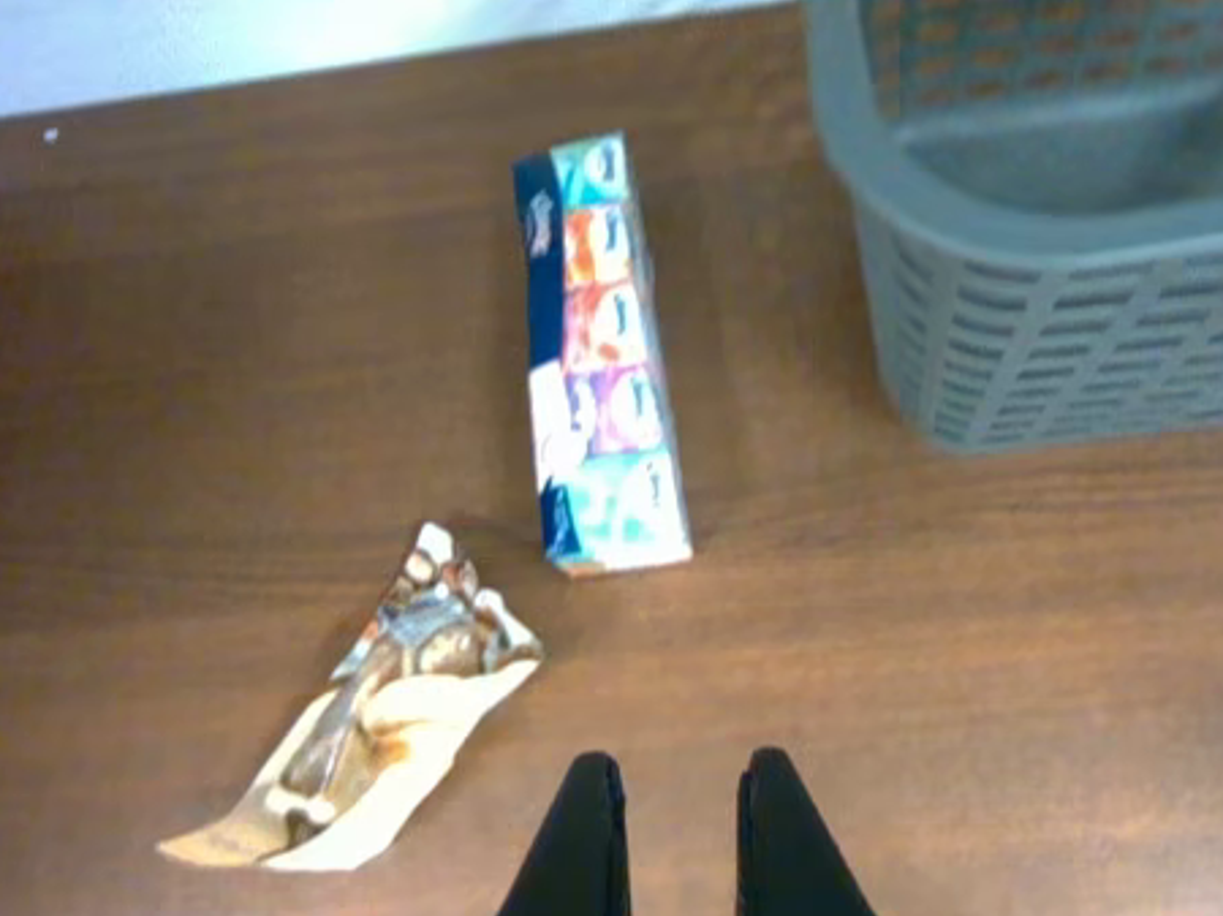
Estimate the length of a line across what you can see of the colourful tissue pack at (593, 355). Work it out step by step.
Physical span ≈ 7.4 cm
Opposite edges: (530, 365), (659, 346)
Span in pixels = √((659 − 530)² + (365 − 346)²) = 130 px
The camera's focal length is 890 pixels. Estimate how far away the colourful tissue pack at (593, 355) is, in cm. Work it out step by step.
Depth = focal length × physical span ÷ span in pixels = 890 × 7.4 ÷ 130 = 50.7 cm
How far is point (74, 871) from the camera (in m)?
0.486
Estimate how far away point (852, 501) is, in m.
0.515
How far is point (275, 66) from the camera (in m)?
0.668
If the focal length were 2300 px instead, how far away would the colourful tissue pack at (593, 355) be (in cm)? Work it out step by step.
Depth = focal length × physical span ÷ span in pixels = 2300 × 7.4 ÷ 130 = 130.9 cm
